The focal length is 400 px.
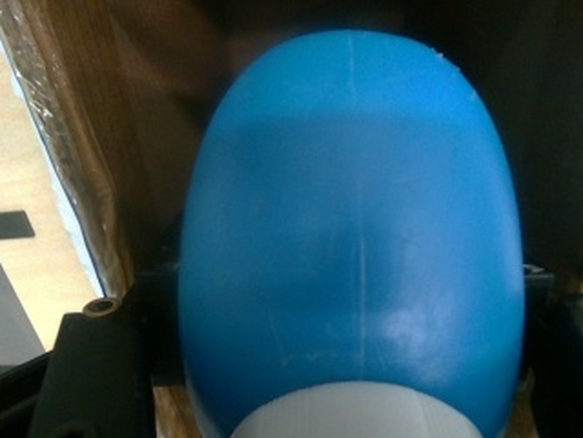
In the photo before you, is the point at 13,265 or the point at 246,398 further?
the point at 13,265

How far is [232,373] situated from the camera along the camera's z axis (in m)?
0.064

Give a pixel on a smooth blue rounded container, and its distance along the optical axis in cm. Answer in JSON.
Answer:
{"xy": [350, 227], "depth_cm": 6.2}

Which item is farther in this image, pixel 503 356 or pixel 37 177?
pixel 37 177

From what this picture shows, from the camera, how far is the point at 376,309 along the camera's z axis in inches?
2.39

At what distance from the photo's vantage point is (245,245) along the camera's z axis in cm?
6.5

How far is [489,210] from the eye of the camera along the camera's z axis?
0.065 meters

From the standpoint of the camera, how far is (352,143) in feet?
0.208

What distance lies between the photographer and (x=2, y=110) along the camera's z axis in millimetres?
246

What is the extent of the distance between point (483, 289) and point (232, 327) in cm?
4.1

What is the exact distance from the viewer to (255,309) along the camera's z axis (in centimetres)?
6.3

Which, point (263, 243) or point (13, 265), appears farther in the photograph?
point (13, 265)

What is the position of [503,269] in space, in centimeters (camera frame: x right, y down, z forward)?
(3.5, 0.8, 6.5)

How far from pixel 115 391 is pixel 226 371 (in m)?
0.017

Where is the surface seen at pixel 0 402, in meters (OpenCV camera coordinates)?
(-0.048, 0.031, 0.064)

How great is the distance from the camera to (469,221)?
0.209ft
